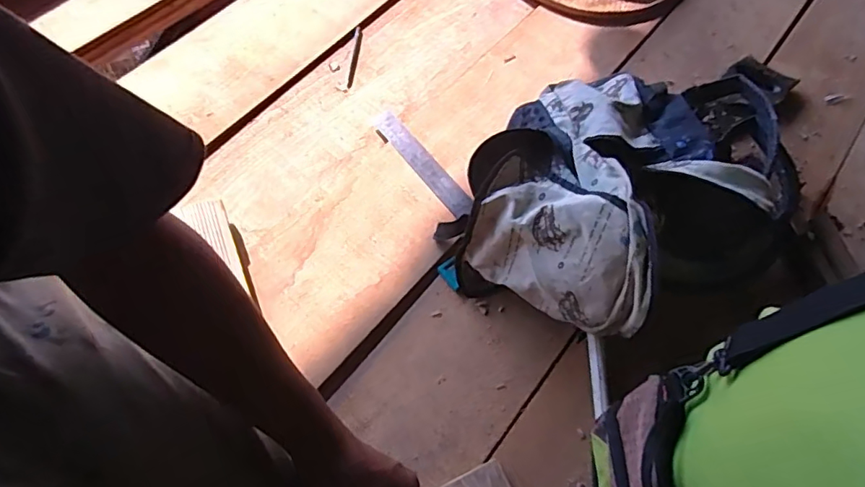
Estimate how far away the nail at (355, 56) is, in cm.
90.9
